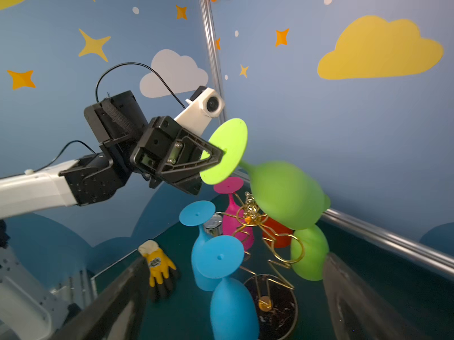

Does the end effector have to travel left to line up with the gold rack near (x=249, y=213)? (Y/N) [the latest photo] N
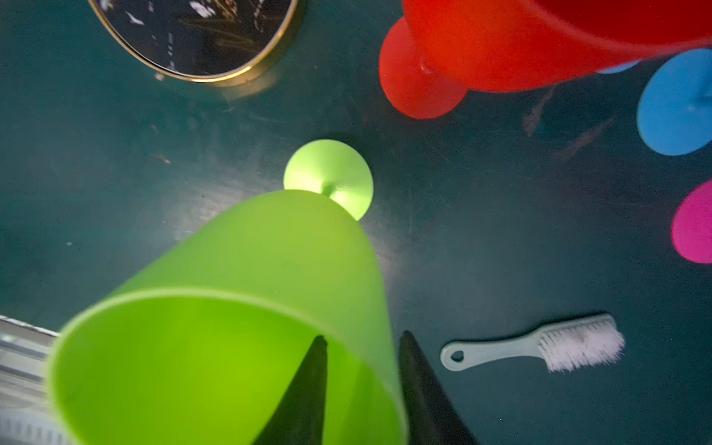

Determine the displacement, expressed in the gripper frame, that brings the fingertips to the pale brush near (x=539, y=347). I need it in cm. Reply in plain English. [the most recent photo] Approximately 17.8 centimetres to the right, 13.8 centimetres down and 9.4 centimetres forward.
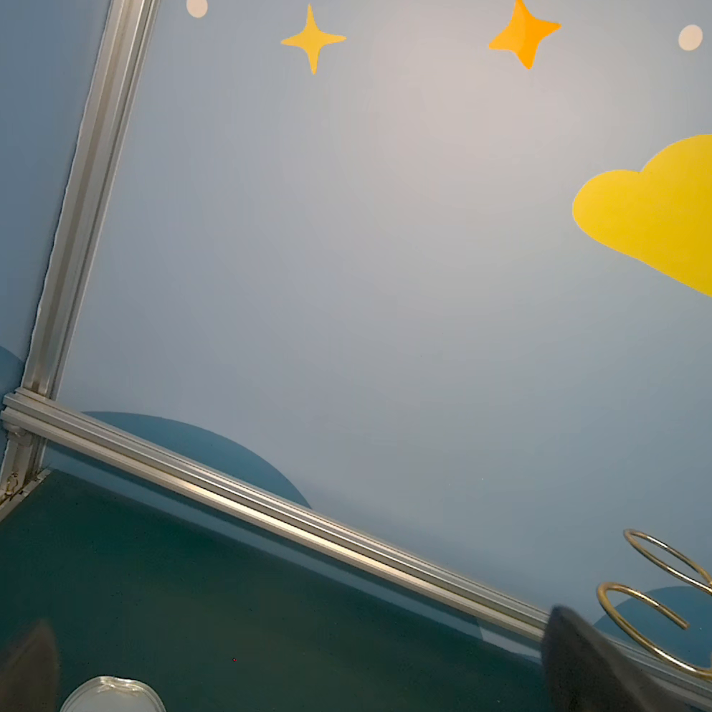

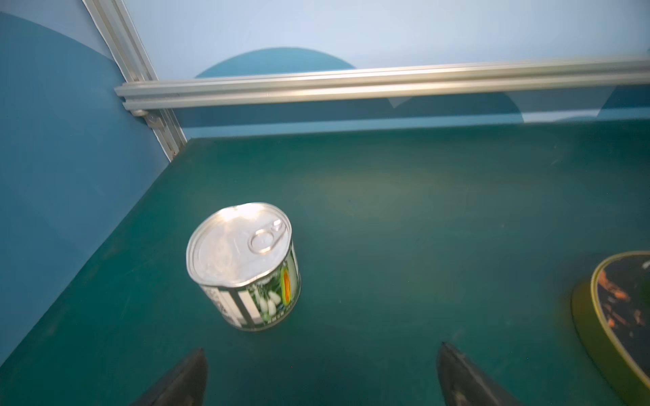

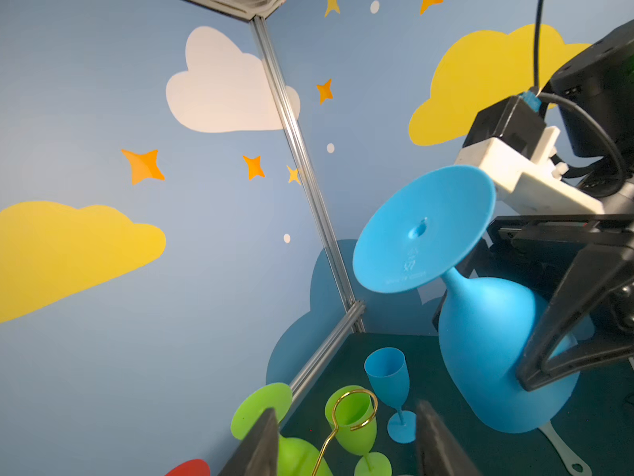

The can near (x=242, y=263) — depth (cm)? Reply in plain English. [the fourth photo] The can near (x=242, y=263) sits about 14.4 centimetres away.
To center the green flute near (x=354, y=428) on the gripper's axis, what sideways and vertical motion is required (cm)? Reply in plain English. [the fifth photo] 2.0 centimetres to the right and 30.9 centimetres down.
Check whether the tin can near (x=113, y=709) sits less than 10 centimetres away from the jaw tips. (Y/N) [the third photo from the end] N
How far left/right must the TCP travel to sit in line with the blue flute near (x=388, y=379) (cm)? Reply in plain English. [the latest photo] Around 8.7 centimetres to the right.
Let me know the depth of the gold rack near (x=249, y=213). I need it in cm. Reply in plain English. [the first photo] Around 38.2 centimetres.
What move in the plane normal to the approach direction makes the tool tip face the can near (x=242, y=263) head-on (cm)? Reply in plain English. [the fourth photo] Shift it 4.7 centimetres to the left and 0.3 centimetres up.
